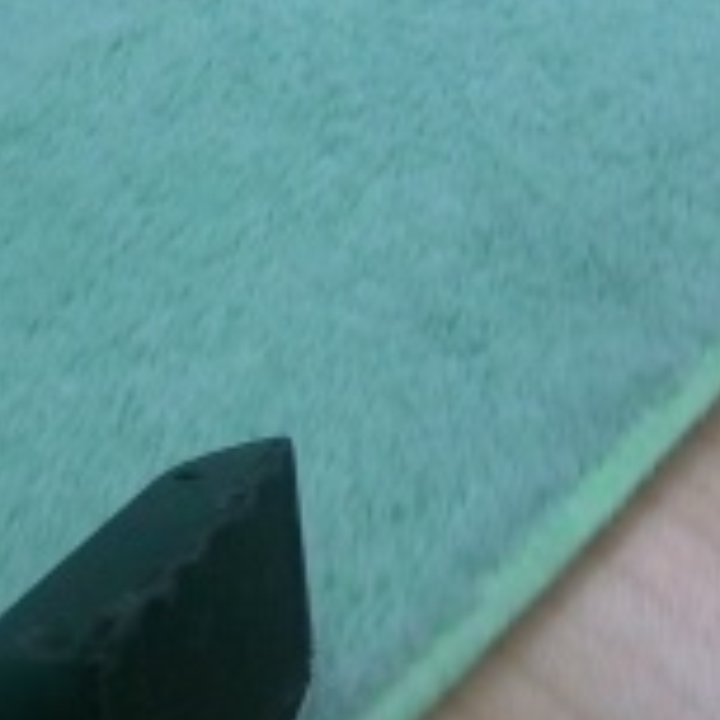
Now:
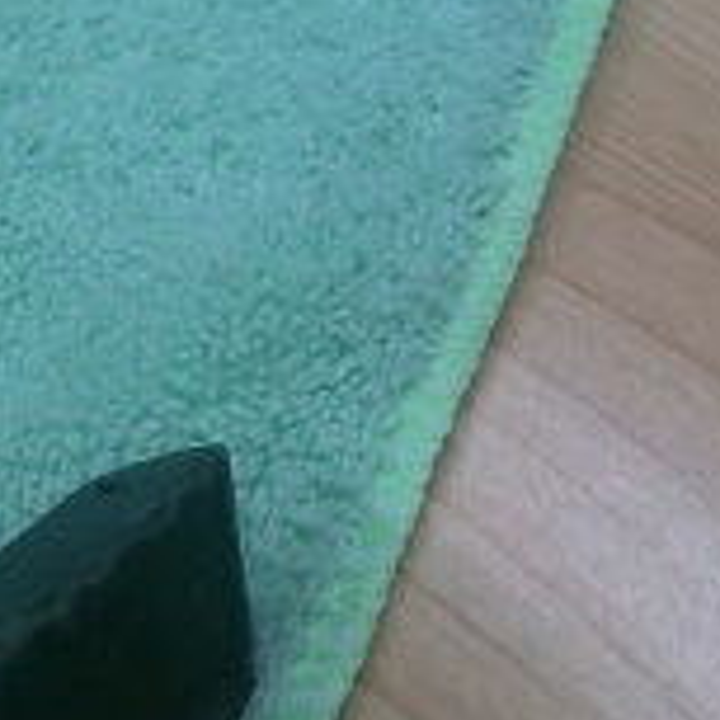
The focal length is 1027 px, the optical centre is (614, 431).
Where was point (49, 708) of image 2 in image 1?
on the gripper
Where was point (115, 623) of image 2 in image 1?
on the gripper
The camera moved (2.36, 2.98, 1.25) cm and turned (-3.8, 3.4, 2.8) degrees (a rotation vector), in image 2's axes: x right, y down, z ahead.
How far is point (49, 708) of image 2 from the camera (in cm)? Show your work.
Same point in image 1: it moves with the camera, so can't triangulate
Depth ≈ 6.1 cm
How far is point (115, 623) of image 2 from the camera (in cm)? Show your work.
Same point in image 1: it moves with the camera, so can't triangulate
Depth ≈ 6.7 cm
